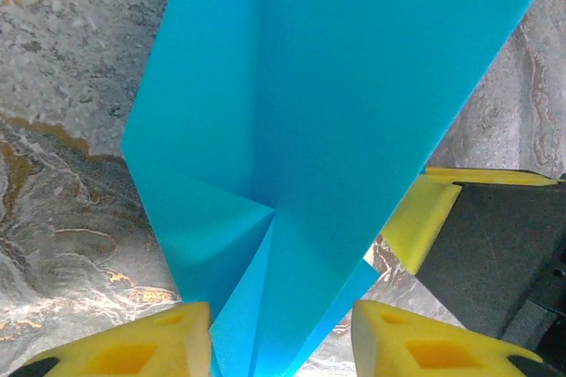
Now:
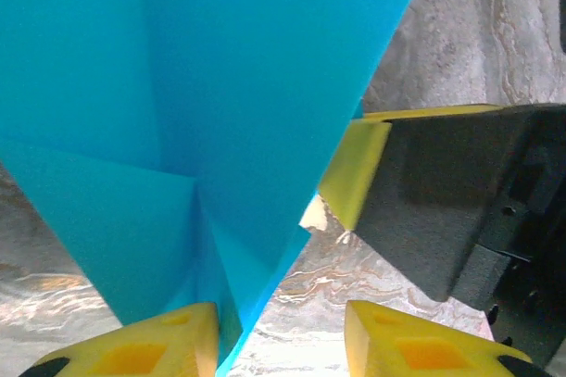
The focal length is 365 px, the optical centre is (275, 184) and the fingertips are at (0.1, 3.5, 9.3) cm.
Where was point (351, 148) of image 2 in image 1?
[418, 202]
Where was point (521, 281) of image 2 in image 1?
[564, 337]
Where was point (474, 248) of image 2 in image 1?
[525, 303]
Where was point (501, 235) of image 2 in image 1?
[550, 294]
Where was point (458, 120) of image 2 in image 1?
[522, 191]
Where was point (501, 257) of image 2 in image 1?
[548, 312]
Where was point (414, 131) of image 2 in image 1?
[482, 196]
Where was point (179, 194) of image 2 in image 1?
[257, 222]
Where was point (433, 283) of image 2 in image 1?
[485, 330]
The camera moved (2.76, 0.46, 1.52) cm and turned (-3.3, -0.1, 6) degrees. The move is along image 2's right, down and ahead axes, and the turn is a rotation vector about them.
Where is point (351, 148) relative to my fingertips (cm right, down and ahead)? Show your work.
In image 1: (418, 202)
Lens distortion: small
Corrected for the turn = (418, 202) rotated by (3.3, 0.1, -6) degrees = (419, 166)
Disparity in x = 419 - 351 = 68 px
Pixels from centre = 419 - 275 = 144 px
Depth = (focal length * move right - pixels from centre * move ahead) / disparity = (365 * 2.76 - 144 * 1.52) / 68 = (1007.4 - 218.88) / 68 = 788.52 / 68 = 11.6 cm
Right of the camera = (x - centre x) * depth / focal length = (351 - 275) * 11.6 / 365 = 2.4 cm
Down from the camera = (y - centre y) * depth / focal length = (148 - 184) * 11.6 / 365 = -1.1 cm
Offset = (right, down, depth) - fingertips = (2.4, -1.1, 11.6) - (0.1, 3.5, 9.3) = (2.3, -4.6, 2.3) cm
Between the fingers? no
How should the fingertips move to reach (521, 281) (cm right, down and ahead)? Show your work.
In image 1: (564, 337)
Lens distortion: small
Corrected for the turn = (564, 337) rotated by (3.3, 0.1, -6) degrees = (572, 283)
Disparity in x = 572 - 521 = 51 px
Pixels from centre = 572 - 275 = 297 px
Depth = (focal length * move right - pixels from centre * move ahead) / disparity = (365 * 2.76 - 297 * 1.52) / 51 = (1007.4 - 451.44) / 51 = 555.96 / 51 = 10.9 cm
Right of the camera = (x - centre x) * depth / focal length = (521 - 275) * 10.9 / 365 = 7.3 cm
Down from the camera = (y - centre y) * depth / focal length = (281 - 184) * 10.9 / 365 = 2.9 cm
Offset = (right, down, depth) - fingertips = (7.3, 2.9, 10.9) - (0.1, 3.5, 9.3) = (7.2, -0.6, 1.6) cm
Between the fingers? no
